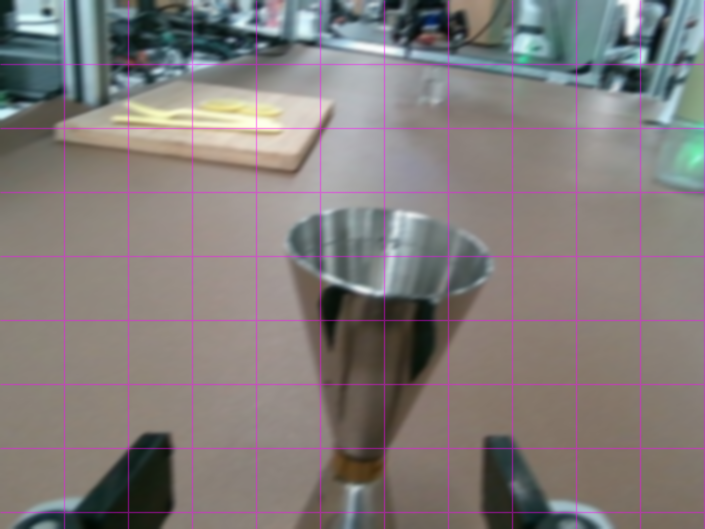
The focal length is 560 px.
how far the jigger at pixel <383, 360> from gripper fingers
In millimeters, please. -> 59 millimeters.
